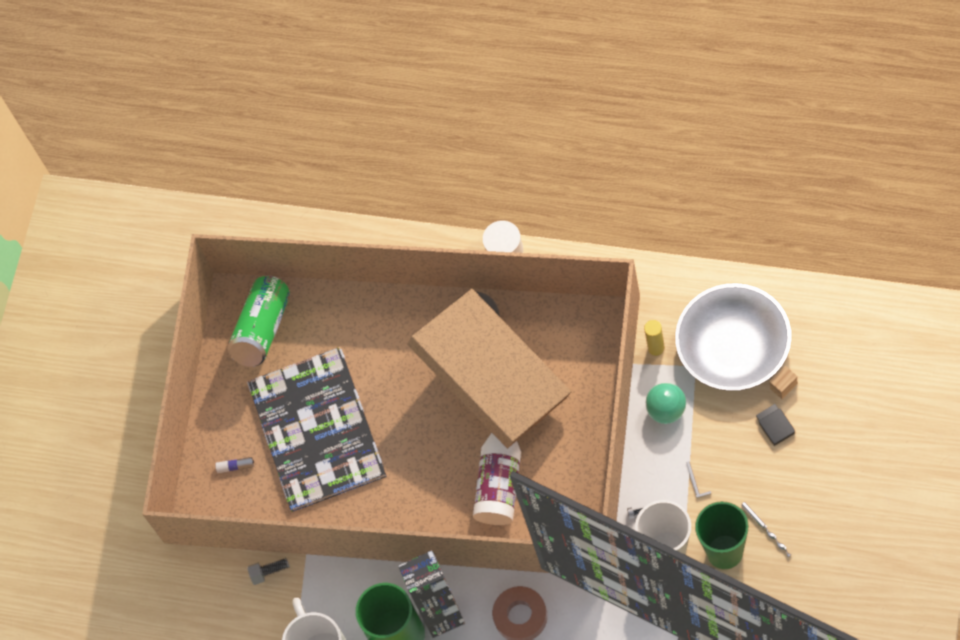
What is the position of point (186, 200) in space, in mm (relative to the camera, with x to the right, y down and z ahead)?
(-414, -169, 3673)

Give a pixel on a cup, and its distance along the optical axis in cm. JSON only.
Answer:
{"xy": [665, 524], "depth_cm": 336.5}

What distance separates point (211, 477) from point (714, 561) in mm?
689

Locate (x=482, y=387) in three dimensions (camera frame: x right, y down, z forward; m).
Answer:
(0.003, 0.088, 3.390)

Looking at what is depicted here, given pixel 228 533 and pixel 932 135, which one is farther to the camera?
pixel 932 135

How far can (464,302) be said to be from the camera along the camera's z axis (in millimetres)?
3443

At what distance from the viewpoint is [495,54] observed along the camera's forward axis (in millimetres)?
4736

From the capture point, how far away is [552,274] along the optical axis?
11.426 feet

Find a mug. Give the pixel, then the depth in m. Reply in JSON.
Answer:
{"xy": [311, 626], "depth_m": 3.357}

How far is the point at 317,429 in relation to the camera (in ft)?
11.461

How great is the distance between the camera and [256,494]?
348.0 centimetres

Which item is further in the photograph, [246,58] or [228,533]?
[246,58]

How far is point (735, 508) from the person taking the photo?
3.287 meters

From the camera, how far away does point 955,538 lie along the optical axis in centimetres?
333.9

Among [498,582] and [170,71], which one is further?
[170,71]

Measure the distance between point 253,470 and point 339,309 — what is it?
0.255 meters

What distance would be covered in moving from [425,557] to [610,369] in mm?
433

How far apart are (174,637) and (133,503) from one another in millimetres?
200

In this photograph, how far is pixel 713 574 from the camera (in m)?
2.870
